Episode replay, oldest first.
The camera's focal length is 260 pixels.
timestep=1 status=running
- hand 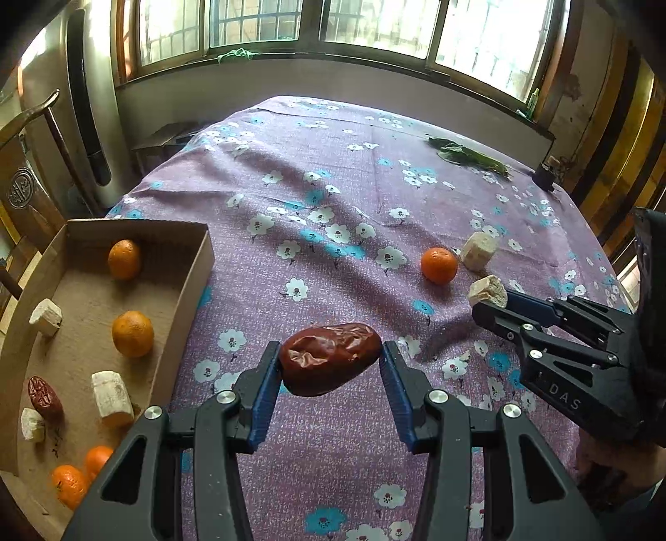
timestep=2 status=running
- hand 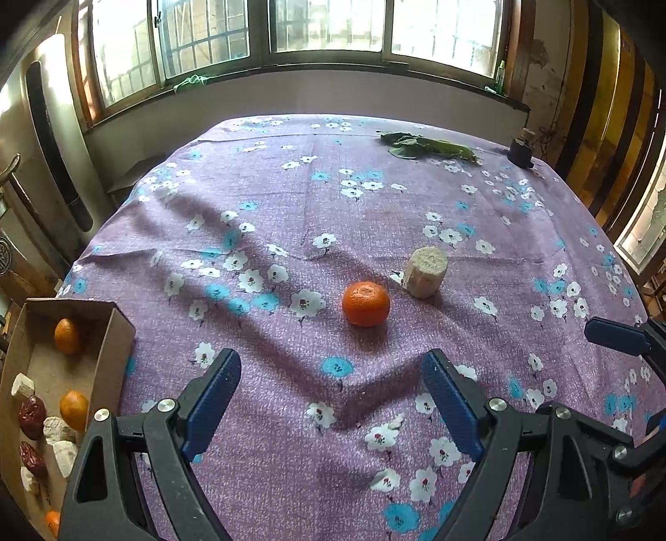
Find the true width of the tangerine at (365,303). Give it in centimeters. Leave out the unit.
3.5
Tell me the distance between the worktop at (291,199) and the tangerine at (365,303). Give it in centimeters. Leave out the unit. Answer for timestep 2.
18.2
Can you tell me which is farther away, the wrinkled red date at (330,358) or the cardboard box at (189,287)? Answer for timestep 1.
cardboard box
